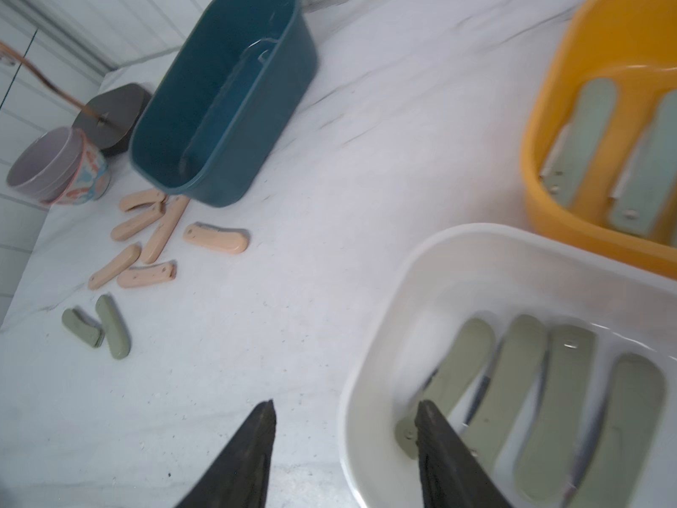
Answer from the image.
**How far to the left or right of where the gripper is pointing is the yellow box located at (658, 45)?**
Roughly 20.6cm to the right.

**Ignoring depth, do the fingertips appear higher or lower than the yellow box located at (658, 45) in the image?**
The fingertips are lower in the image.

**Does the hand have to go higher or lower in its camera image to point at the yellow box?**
In the picture, up.

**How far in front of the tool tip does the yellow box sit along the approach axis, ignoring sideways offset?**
16.4cm ahead.

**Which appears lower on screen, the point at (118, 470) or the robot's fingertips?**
The point at (118, 470) is lower in the camera image.

